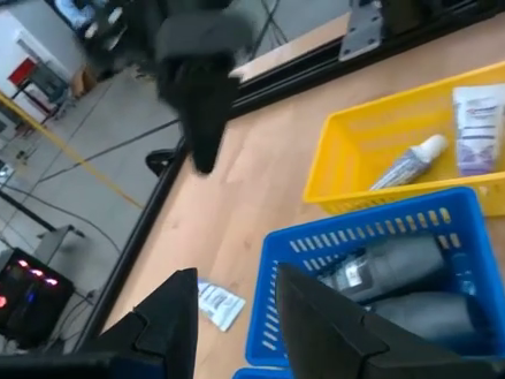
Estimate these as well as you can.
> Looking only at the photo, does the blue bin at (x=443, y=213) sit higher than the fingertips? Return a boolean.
True.
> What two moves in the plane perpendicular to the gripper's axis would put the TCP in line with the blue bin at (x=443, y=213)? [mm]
It's 152 mm to the right and 31 mm down.
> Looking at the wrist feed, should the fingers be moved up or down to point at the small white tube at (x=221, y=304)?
Down, in its own frame.
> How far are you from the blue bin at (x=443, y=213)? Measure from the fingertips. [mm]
206 mm from the fingertips.
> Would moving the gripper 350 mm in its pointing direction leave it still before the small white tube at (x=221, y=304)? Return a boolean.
False
